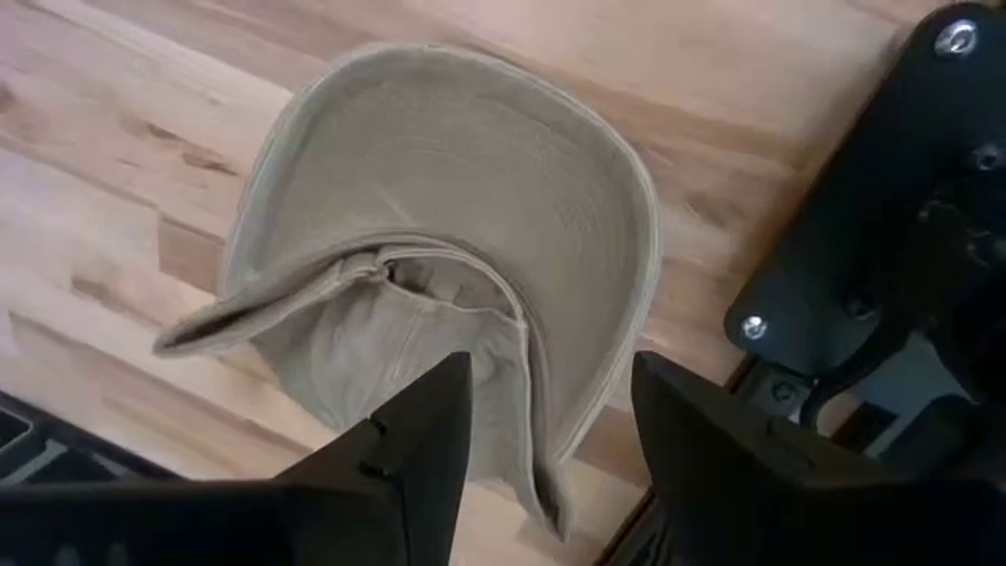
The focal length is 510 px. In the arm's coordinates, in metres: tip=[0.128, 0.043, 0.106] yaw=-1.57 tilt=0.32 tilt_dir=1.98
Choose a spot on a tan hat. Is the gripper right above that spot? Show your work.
Tan hat: at (448, 227)
Where the gripper would land: (617, 215)
Offset right in the image ≈ -0.071 m
Offset up in the image ≈ -0.013 m
Image right, in the arm's axes = (cos(yaw), sin(yaw)) = (cos(-1.57), sin(-1.57)) = (0.001, -1.000)
Image up, in the arm's axes = (-sin(yaw), cos(yaw)) = (1.000, 0.001)
Move = offset right * image right + offset up * image up = -0.071 * (0.001, -1.000) + (-0.013) * (1.000, 0.001) = (-0.013, 0.071) m
Target = tip + move = (0.128, 0.043) + (-0.013, 0.071) = (0.115, 0.114) m
Distance to move = sqrt((-0.013)^2 + 0.071^2) = 0.072 m
Lined up (within 0.02 m)? 0.072 >= 0.02, so no
